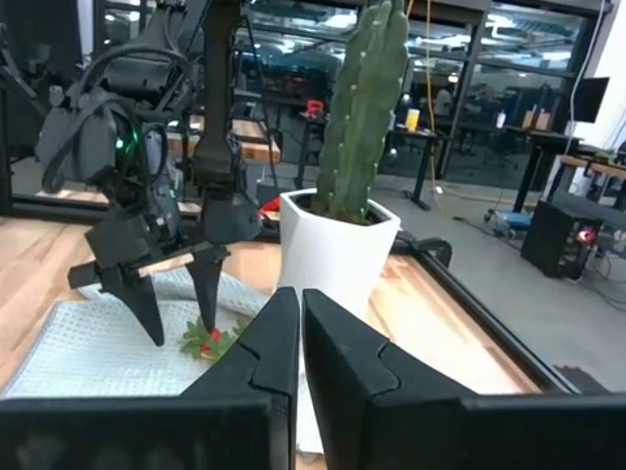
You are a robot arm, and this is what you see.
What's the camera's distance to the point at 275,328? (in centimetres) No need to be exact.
Approx. 8 cm
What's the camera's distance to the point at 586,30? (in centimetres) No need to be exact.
Approx. 470 cm
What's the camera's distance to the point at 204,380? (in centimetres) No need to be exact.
Approx. 6 cm
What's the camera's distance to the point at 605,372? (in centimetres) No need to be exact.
Approx. 218 cm
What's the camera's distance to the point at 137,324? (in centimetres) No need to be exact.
Approx. 43 cm
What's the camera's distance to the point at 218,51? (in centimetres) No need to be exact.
Approx. 54 cm
